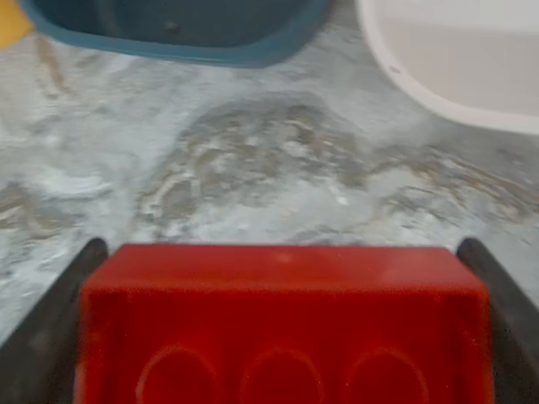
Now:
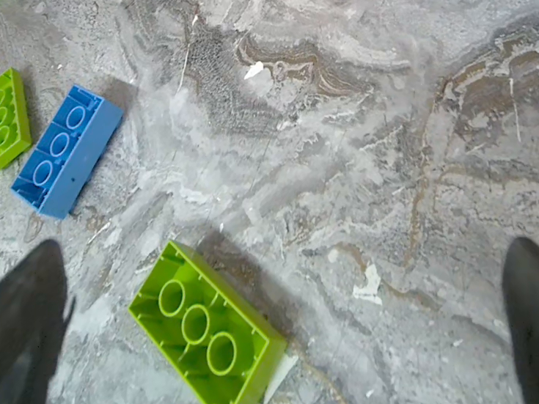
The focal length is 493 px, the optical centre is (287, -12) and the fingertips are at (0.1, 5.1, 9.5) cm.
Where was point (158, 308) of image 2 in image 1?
out of view
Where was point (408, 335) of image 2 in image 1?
out of view
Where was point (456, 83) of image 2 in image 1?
[152, 196]
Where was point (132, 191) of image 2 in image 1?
out of view
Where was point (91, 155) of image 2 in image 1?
out of view
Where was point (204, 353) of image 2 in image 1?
out of view
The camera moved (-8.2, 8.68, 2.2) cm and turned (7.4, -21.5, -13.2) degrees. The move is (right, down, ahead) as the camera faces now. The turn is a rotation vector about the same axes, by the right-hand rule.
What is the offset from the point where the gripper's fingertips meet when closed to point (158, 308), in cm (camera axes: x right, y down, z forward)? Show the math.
Match in image 1: out of view, so can't triangulate
Depth by eye ~ 22.9 cm
Right of the camera ~ -6.0 cm
Down from the camera ~ 13.9 cm
From the fingertips = (right, down, depth) - fingertips = (-6.0, 13.9, 22.9) - (0.1, 5.1, 9.5) = (-6.1, 8.8, 13.4) cm
Between the fingers? no
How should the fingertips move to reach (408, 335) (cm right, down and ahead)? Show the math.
Match in image 1: out of view, so can't triangulate
Depth by eye ~ 19.5 cm
Right of the camera ~ 4.8 cm
Down from the camera ~ 12.9 cm
From the fingertips = (right, down, depth) - fingertips = (4.8, 12.9, 19.5) - (0.1, 5.1, 9.5) = (4.7, 7.8, 10.0) cm
Between the fingers? no
